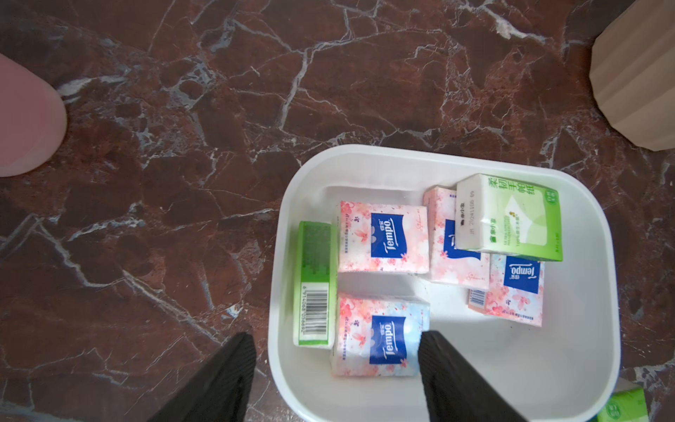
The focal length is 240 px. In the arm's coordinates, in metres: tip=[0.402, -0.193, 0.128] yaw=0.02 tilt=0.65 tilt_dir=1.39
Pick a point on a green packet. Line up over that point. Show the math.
Green packet: pixel (315, 289)
Going straight down, the gripper lands at: (322, 309)
Offset right in the image ≈ -0.005 m
Offset up in the image ≈ 0.012 m
Image right, in the arm's axes = (cos(yaw), sin(yaw)) = (cos(0.02), sin(0.02)) = (1.000, 0.020)
Image up, in the arm's axes = (-sin(yaw), cos(yaw)) = (-0.020, 1.000)
Move = offset right * image right + offset up * image up = -0.005 * (1.000, 0.020) + 0.012 * (-0.020, 1.000) = (-0.005, 0.012) m
New position = tip + move = (0.402, -0.193) + (-0.005, 0.012) = (0.397, -0.181) m
Distance to move = sqrt((-0.005)^2 + 0.012^2) = 0.013 m
Lined up to begin with (within 0.02 m)? 0.013 < 0.02, so yes
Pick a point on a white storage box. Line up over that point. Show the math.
White storage box: pixel (552, 366)
Going straight down, the gripper lands at: (322, 309)
Offset right in the image ≈ 0.183 m
Offset up in the image ≈ -0.051 m
Image right, in the arm's axes = (cos(yaw), sin(yaw)) = (cos(0.02), sin(0.02)) = (1.000, 0.020)
Image up, in the arm's axes = (-sin(yaw), cos(yaw)) = (-0.020, 1.000)
Move = offset right * image right + offset up * image up = 0.183 * (1.000, 0.020) + (-0.051) * (-0.020, 1.000) = (0.184, -0.047) m
New position = tip + move = (0.402, -0.193) + (0.184, -0.047) = (0.586, -0.240) m
Distance to move = sqrt(0.184^2 + (-0.047)^2) = 0.190 m
Lined up to begin with (within 0.02 m)? 0.190 >= 0.02, so no
